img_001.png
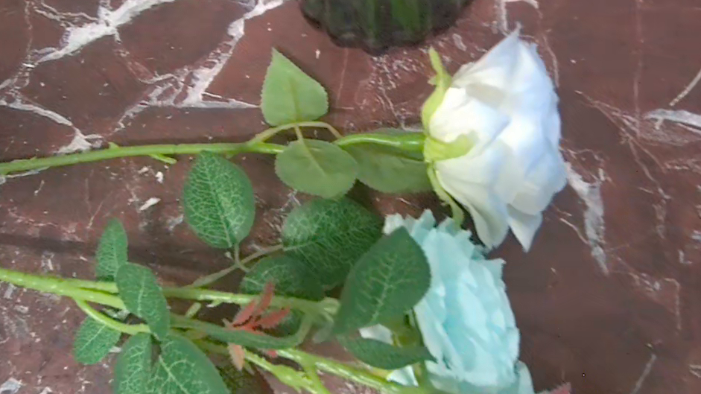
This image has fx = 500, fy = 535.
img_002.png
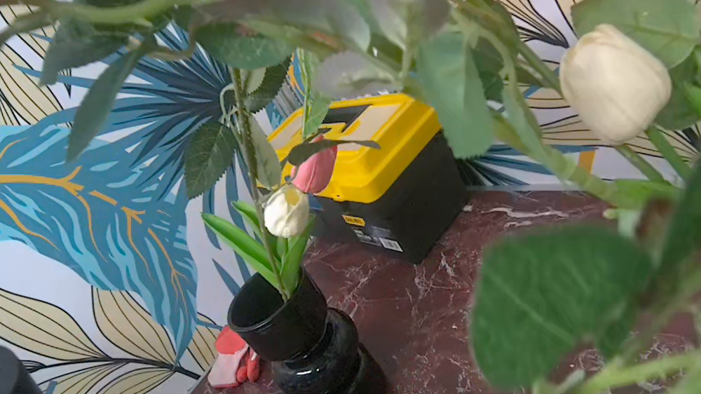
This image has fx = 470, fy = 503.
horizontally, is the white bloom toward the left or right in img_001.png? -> right
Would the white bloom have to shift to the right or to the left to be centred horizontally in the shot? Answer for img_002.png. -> left
